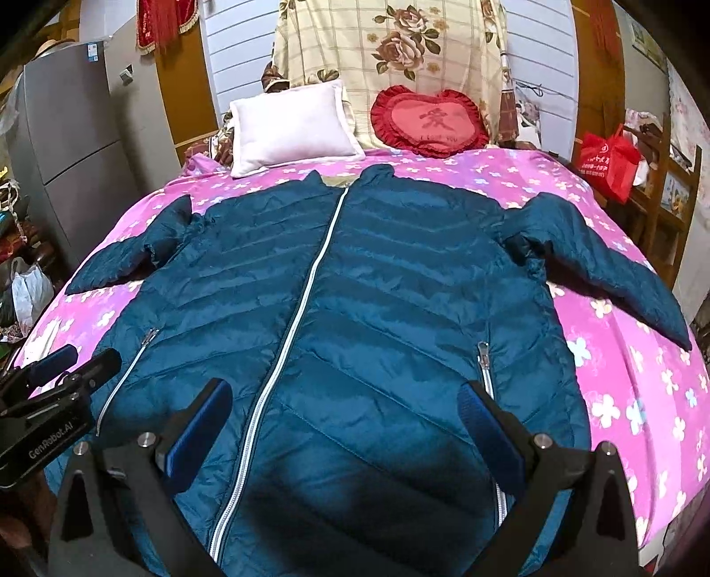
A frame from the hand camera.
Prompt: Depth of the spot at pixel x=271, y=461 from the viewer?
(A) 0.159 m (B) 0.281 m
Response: A

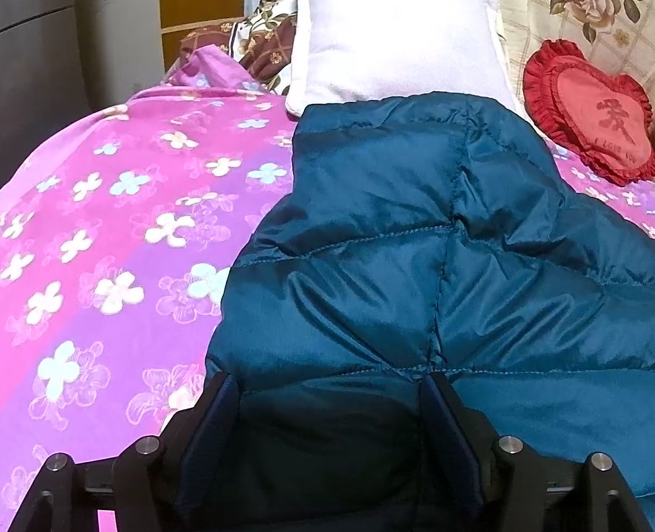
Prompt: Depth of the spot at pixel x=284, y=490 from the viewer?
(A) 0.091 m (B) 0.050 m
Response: A

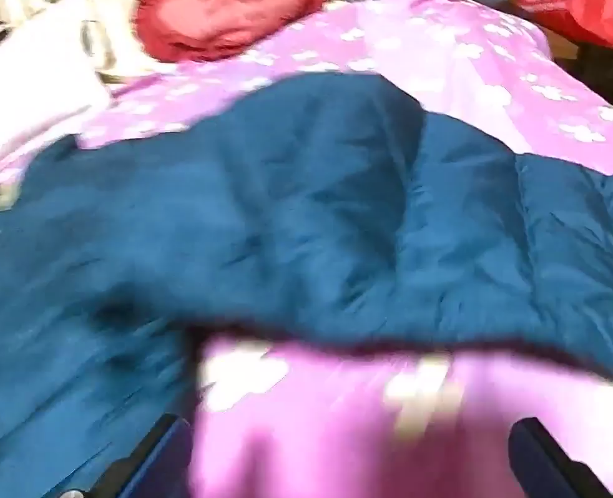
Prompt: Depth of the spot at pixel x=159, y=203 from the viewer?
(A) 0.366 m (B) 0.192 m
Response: B

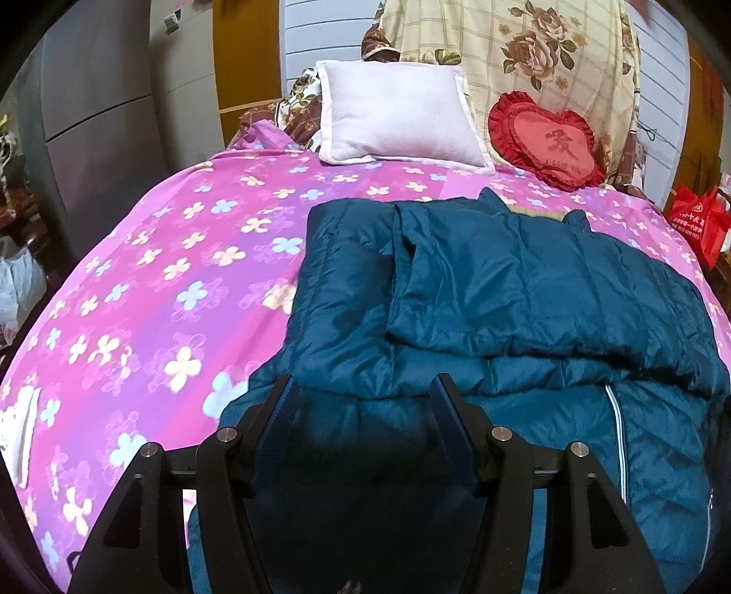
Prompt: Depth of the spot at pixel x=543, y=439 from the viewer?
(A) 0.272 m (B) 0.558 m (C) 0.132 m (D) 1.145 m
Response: C

